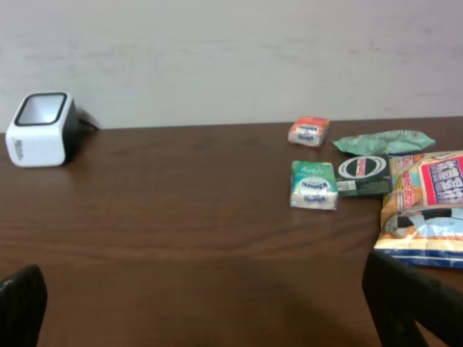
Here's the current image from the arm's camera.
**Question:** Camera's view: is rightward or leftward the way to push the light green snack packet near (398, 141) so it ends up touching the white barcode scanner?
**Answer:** leftward

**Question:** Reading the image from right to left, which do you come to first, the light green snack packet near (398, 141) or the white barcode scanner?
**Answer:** the light green snack packet

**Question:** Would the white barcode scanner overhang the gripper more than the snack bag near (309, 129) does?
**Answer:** yes

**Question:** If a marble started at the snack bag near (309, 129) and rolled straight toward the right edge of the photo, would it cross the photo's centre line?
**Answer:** no

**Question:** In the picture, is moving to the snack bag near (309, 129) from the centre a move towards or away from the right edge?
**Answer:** towards

